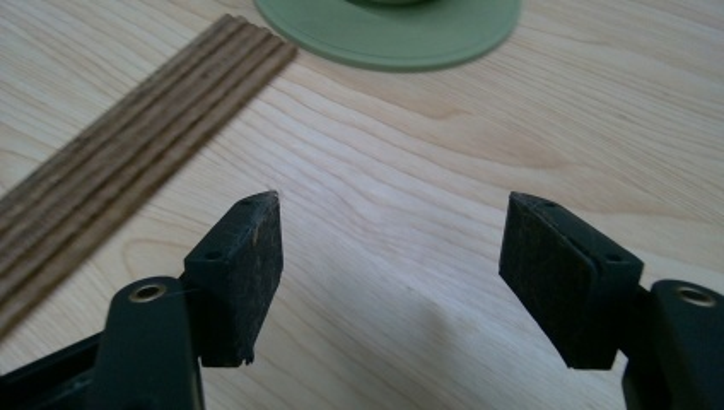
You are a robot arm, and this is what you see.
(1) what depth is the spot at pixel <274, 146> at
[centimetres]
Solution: 15.7 cm.
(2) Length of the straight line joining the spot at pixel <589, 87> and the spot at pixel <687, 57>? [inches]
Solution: 2.9 in.
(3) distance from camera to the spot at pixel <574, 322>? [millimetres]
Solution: 70 mm.
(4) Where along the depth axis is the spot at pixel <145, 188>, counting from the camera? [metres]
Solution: 0.143 m.
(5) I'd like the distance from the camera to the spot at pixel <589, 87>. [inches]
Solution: 7.5 in.
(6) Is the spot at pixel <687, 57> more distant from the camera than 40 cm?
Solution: Nope.
